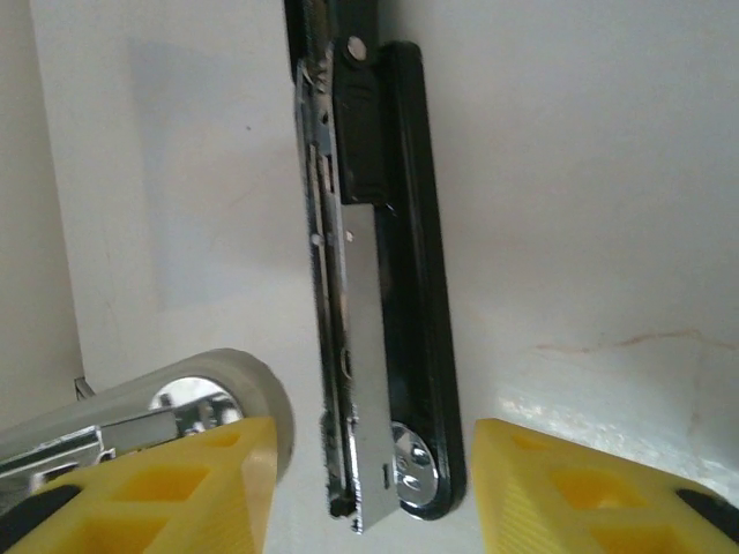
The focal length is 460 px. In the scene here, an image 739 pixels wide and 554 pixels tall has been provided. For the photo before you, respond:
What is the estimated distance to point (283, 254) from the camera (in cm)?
20.3

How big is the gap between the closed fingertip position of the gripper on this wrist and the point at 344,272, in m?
0.048

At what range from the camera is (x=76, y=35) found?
1.304 feet

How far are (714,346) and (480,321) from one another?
0.181 feet

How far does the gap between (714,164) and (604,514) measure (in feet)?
0.230

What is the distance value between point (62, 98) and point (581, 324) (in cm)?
55.3

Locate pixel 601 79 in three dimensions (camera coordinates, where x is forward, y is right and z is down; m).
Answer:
(0.099, 0.051, -0.044)

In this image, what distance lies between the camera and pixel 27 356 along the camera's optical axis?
0.617 m

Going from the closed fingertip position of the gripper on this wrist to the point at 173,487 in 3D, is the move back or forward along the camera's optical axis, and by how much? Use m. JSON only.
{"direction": "back", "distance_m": 0.022}

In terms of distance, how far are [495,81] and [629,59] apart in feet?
0.105

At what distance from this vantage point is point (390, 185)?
0.431 ft

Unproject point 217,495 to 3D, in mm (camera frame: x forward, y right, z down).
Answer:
(62, -21, 30)

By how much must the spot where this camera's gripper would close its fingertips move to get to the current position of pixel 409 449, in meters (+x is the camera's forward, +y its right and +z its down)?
(0.048, 0.012, 0.021)

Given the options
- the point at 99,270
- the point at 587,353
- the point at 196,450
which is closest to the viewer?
the point at 196,450

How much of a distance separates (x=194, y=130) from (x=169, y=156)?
0.140 feet

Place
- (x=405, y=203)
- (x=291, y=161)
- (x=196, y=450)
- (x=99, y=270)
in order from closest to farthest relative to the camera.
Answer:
(x=196, y=450), (x=405, y=203), (x=291, y=161), (x=99, y=270)

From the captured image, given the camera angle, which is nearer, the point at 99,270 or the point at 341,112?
the point at 341,112

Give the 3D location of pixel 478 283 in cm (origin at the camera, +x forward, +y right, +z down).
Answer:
(13.0, 3.2, 0.2)

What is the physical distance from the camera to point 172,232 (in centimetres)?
29.6

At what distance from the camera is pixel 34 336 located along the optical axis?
24.34 inches

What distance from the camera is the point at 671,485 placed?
0.064 metres

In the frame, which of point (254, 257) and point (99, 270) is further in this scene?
point (99, 270)

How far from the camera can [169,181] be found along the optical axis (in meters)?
0.288

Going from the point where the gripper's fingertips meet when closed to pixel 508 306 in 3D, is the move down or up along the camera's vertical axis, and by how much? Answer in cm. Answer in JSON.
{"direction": "up", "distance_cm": 2.6}

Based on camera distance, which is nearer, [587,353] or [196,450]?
[196,450]

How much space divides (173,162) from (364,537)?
23.3 centimetres

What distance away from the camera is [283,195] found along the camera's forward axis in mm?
196
